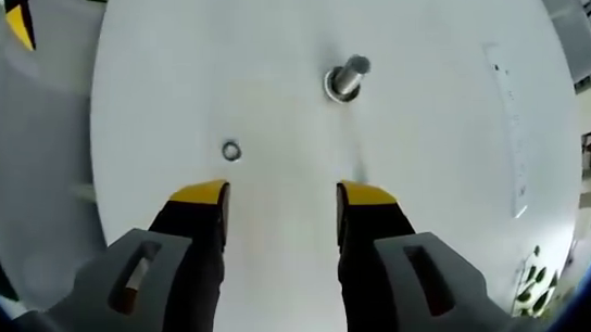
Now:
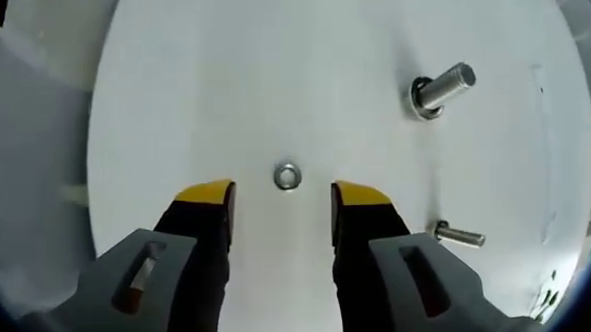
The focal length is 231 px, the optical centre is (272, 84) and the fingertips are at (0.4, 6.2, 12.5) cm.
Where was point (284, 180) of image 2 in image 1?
[229, 153]
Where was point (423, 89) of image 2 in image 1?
[336, 77]
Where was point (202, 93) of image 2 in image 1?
[171, 95]
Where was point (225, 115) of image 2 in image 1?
[187, 111]
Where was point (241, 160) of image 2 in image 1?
[203, 145]
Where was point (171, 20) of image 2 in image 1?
[144, 36]
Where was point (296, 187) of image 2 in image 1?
[238, 158]
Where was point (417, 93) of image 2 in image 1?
[332, 81]
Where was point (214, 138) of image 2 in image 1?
[182, 128]
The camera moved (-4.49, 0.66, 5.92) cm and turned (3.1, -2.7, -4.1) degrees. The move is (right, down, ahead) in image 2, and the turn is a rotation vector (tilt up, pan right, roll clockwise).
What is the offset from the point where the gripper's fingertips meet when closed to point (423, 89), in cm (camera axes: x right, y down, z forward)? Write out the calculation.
Same point in image 1: (336, 77)
Lens distortion: too large to triangulate
Depth ≈ 14.5 cm
Right of the camera ≈ 11.2 cm
Down from the camera ≈ 0.4 cm
Offset = (right, down, depth) - fingertips = (11.2, 0.4, 14.5) - (0.4, 6.2, 12.5) = (10.8, -5.8, 2.0) cm
Between the fingers? no
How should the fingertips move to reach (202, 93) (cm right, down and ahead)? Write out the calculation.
Same point in image 1: (171, 95)
Lens distortion: too large to triangulate
Depth ≈ 17.5 cm
Right of the camera ≈ -5.5 cm
Down from the camera ≈ 0.8 cm
Offset = (right, down, depth) - fingertips = (-5.5, 0.8, 17.5) - (0.4, 6.2, 12.5) = (-5.9, -5.4, 5.0) cm
Between the fingers? no
